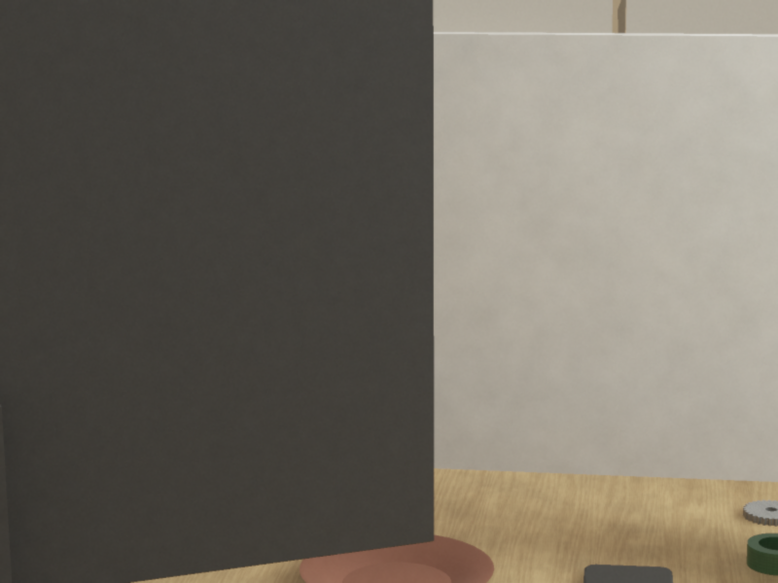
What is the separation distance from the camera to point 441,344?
2.12 meters

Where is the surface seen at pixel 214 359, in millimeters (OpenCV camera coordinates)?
(-108, 42, 1169)

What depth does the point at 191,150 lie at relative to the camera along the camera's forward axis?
3.725 feet

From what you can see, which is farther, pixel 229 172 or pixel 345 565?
pixel 345 565

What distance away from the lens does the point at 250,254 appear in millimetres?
1162

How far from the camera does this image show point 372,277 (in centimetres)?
119.3

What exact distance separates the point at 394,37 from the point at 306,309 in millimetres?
178

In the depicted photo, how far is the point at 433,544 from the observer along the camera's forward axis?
63.55 inches

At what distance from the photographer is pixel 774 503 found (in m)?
1.73

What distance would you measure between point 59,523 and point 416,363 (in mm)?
247

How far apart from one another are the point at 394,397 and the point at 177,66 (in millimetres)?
258

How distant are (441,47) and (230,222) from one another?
3.044 feet

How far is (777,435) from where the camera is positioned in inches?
82.24

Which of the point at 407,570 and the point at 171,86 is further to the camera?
the point at 407,570

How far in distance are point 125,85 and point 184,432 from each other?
0.22 meters

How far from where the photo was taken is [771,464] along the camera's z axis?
6.882 ft

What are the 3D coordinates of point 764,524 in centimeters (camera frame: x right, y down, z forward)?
(33.7, 20.9, 169.2)

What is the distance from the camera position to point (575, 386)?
6.917 feet

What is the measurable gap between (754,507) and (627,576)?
21.4cm

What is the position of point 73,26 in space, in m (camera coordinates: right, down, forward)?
(-0.183, -0.154, 1.096)

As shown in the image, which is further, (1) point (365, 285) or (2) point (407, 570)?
(2) point (407, 570)
